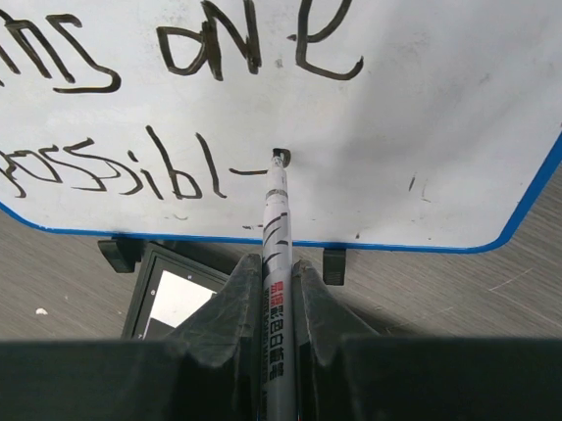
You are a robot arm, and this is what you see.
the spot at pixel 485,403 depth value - 3 cm
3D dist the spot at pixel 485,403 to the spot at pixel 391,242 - 20 cm
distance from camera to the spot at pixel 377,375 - 3 cm
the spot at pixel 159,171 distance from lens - 20 cm
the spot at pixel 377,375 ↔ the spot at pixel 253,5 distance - 11 cm
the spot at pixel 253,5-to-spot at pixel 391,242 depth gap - 10 cm
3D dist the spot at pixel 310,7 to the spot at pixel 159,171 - 12 cm
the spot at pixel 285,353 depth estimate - 10 cm
